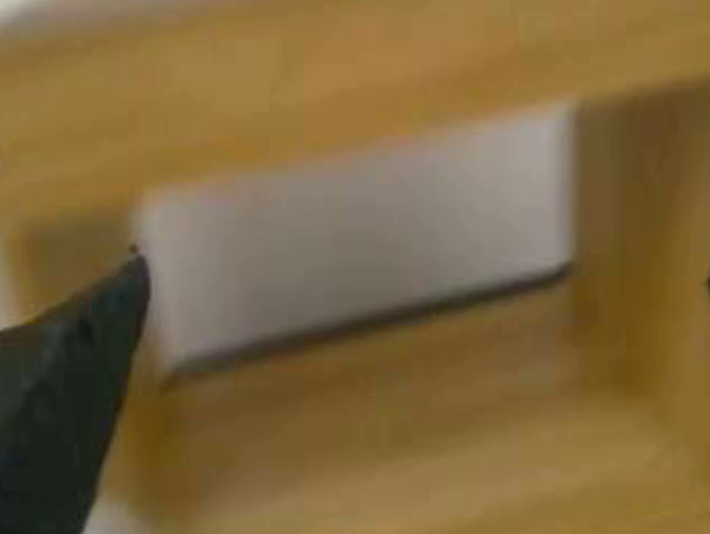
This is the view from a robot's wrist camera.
deeper object, pixel [512, 411] vs pixel [270, 147] ... Pixel [512, 411].
camera range to pixel [609, 500] ... 64.0 cm.
pixel [94, 45]/pixel [68, 252] closer to camera ... Pixel [94, 45].
pixel [349, 11] depth ... 46.6 cm.
pixel [49, 66] observed depth ... 46.1 cm.
3D distance between pixel [94, 45] and pixel [270, 147] ... 12.0 cm.
